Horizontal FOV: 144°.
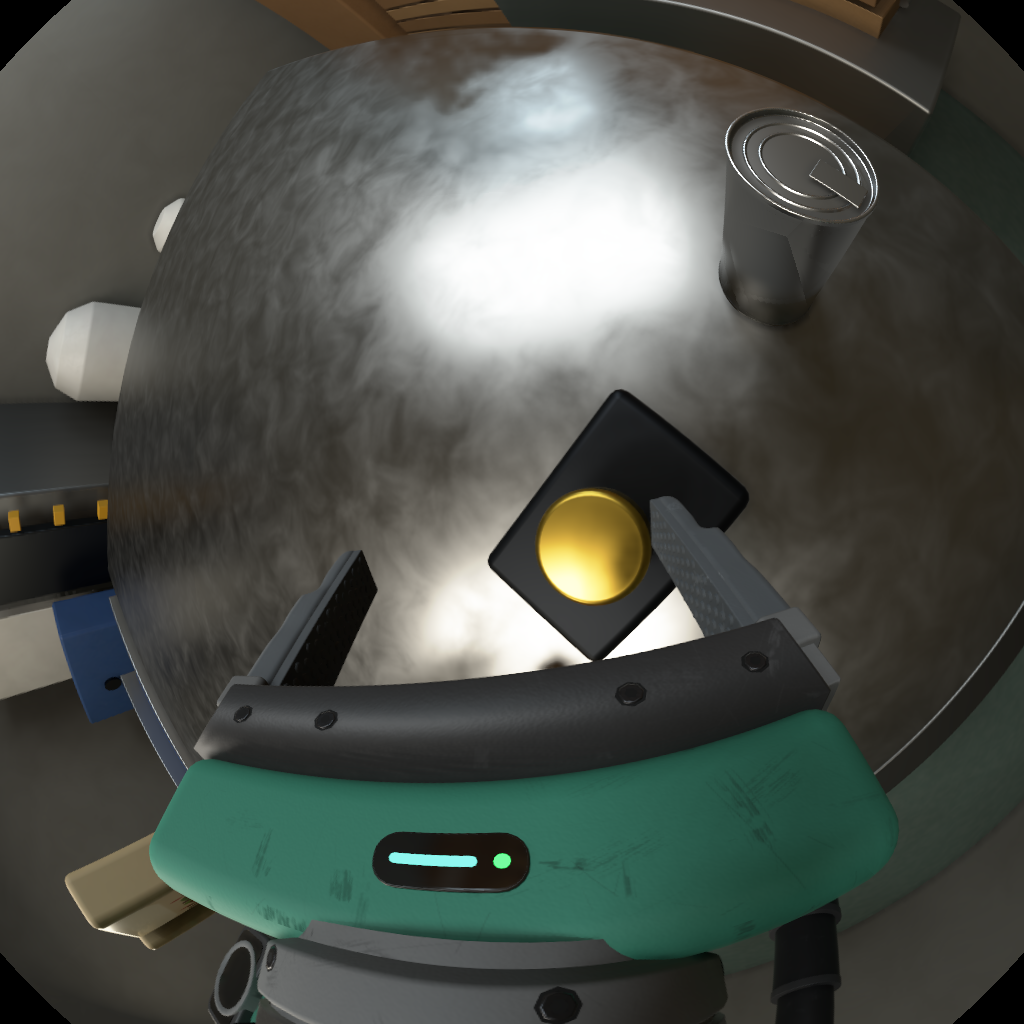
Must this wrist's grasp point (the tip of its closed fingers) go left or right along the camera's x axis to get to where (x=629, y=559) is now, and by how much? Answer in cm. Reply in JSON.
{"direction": "right", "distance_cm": 5.5}

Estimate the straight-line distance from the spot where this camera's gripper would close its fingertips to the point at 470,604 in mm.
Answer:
186

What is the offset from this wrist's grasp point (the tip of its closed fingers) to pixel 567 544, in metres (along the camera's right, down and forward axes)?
(0.028, 0.001, 0.035)

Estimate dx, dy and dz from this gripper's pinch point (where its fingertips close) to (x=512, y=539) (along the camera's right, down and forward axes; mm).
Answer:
(3, 3, 96)

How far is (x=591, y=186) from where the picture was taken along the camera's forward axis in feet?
0.802

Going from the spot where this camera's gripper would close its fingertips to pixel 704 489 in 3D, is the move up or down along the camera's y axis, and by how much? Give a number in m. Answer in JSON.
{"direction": "up", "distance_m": 0.026}

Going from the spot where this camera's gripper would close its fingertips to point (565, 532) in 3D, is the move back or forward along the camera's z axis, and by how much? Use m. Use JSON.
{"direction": "forward", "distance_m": 0.034}

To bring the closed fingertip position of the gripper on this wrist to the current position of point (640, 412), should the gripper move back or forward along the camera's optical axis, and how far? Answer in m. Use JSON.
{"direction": "forward", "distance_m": 0.057}

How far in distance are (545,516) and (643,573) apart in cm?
5.3

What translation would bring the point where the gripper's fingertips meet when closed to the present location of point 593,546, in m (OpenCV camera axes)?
(0.039, 0.002, 0.029)

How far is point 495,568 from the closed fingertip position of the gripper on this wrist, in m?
0.106

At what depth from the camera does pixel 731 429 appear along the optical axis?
23.2cm

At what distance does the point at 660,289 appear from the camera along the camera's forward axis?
23.8 centimetres

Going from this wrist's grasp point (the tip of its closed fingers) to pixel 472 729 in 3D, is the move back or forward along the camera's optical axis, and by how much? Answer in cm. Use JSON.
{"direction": "back", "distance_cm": 9.8}

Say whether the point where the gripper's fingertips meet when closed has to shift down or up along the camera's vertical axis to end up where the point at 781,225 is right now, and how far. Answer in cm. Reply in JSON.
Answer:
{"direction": "up", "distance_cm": 13.0}

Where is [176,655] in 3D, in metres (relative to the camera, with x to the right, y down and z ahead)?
(-0.817, 0.349, 0.711)

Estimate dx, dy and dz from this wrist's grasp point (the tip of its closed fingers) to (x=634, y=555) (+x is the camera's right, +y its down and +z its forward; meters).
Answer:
(0.057, 0.005, 0.022)

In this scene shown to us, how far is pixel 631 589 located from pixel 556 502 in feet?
0.174

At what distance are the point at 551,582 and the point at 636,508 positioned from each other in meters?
0.053

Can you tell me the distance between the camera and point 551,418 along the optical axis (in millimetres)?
281
